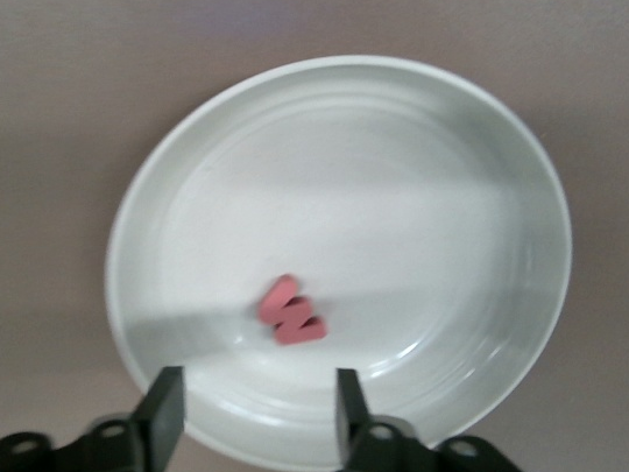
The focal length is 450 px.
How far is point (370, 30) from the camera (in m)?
0.181
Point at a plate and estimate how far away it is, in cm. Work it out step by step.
Pixel: (499, 146)
Opposite edges: (109, 322), (563, 200)
Apparent size = sqrt((563 - 109)^2 + (322 - 200)^2) = 470 px
Actual size ≈ 19.6 cm
Depth = focal length * actual size / apparent size = 450 * 19.6 / 470 = 18.8 cm
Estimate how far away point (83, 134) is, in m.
0.188
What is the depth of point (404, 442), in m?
0.112
